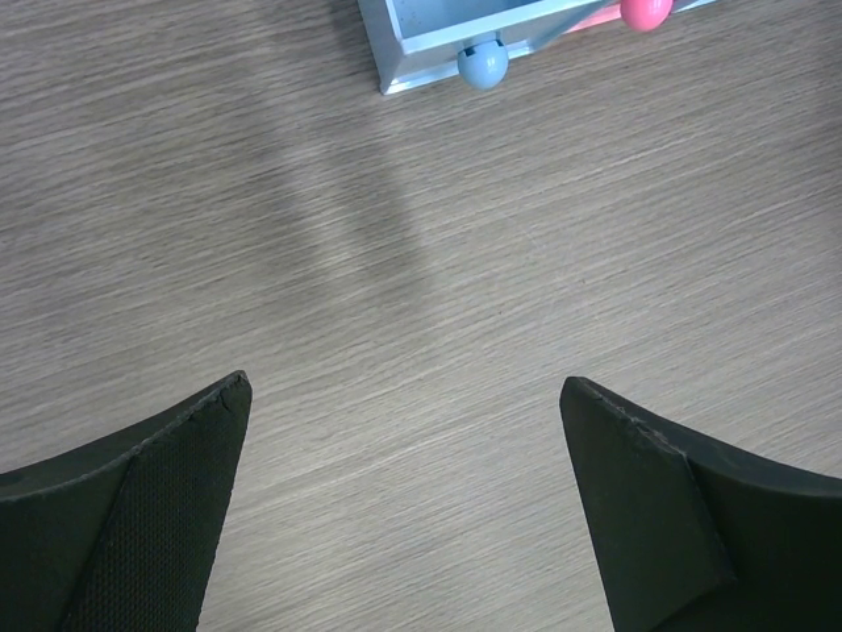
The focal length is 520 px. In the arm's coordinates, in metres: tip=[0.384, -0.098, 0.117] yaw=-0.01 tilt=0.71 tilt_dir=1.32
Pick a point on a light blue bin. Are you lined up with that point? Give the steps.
Light blue bin: at (425, 40)
Going straight down, the gripper lands at: (369, 316)
Error right in the picture ≈ 0.009 m
Error up in the picture ≈ 0.099 m
Picture right, in the arm's axes = (cos(yaw), sin(yaw)) = (cos(-0.01), sin(-0.01)) = (1.000, -0.010)
Picture up, in the arm's axes = (-sin(yaw), cos(yaw)) = (0.010, 1.000)
Move = error right × picture right + error up × picture up = 0.009 × (1.000, -0.010) + 0.099 × (0.010, 1.000) = (0.010, 0.099) m
New position = tip + move = (0.384, -0.098) + (0.010, 0.099) = (0.394, 0.001) m
Length of the move = √(0.010² + 0.099²) = 0.100 m
Lined up (within 0.02 m)? 0.100 ≥ 0.02, so no
